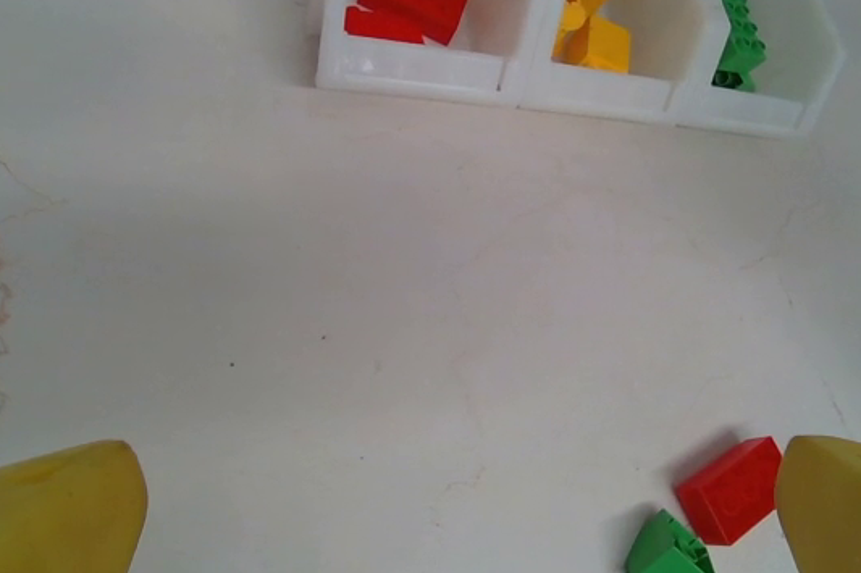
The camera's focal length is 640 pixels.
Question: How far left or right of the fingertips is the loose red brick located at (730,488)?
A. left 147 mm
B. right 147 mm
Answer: B. right 147 mm

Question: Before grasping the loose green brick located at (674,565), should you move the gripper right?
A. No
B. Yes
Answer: B. Yes

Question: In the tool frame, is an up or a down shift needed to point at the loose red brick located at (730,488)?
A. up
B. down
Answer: B. down

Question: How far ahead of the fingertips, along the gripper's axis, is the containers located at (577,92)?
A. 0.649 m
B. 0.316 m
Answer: B. 0.316 m

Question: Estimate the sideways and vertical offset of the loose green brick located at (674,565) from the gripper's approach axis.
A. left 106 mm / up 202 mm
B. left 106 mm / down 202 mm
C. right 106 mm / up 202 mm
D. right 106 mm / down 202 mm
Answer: D. right 106 mm / down 202 mm

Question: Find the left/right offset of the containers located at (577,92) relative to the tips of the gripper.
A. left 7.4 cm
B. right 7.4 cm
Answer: B. right 7.4 cm

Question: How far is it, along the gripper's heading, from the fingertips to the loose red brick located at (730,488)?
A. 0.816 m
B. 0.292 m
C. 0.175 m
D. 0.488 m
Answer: C. 0.175 m

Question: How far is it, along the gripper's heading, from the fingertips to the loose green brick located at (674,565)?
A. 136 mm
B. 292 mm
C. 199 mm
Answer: A. 136 mm

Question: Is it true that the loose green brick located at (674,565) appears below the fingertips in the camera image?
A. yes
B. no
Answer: A. yes

